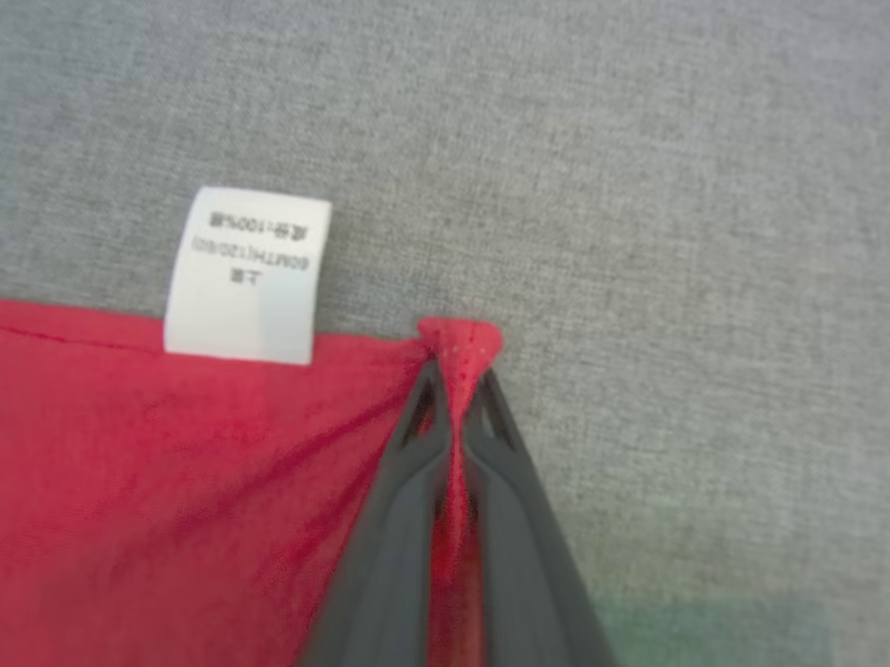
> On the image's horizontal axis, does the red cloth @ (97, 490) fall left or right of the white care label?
left
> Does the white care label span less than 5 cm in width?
yes
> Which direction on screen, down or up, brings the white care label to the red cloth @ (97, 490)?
down
